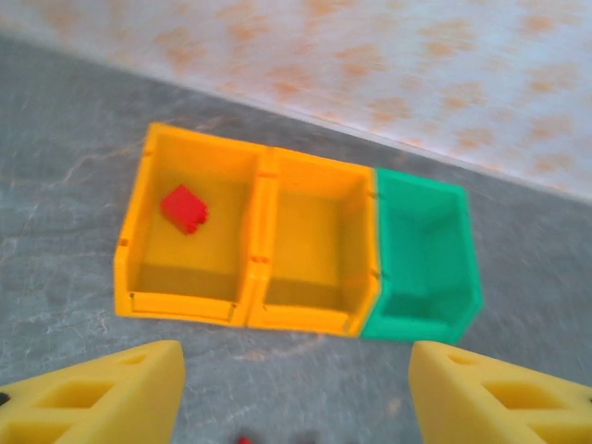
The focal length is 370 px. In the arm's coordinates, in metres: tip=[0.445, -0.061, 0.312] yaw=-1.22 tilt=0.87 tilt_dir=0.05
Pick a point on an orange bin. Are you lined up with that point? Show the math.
Orange bin: pixel (134, 245)
Spot straight below the gripper: (201, 362)
Gap right in the picture: about -0.071 m
Gap up in the picture: about 0.098 m
Picture right, in the arm's axes = (cos(yaw), sin(yaw)) = (cos(-1.22), sin(-1.22)) = (0.344, -0.939)
Picture up, in the arm's axes = (-sin(yaw), cos(yaw)) = (0.939, 0.344)
Move = gap right * picture right + gap up * picture up = -0.071 * (0.344, -0.939) + 0.098 * (0.939, 0.344) = (0.068, 0.100) m
New position = tip + move = (0.445, -0.061) + (0.068, 0.100) = (0.513, 0.039) m
Length of the move = sqrt(0.068^2 + 0.100^2) = 0.121 m
Lined up (within 0.02 m)? 0.121 >= 0.02, so no
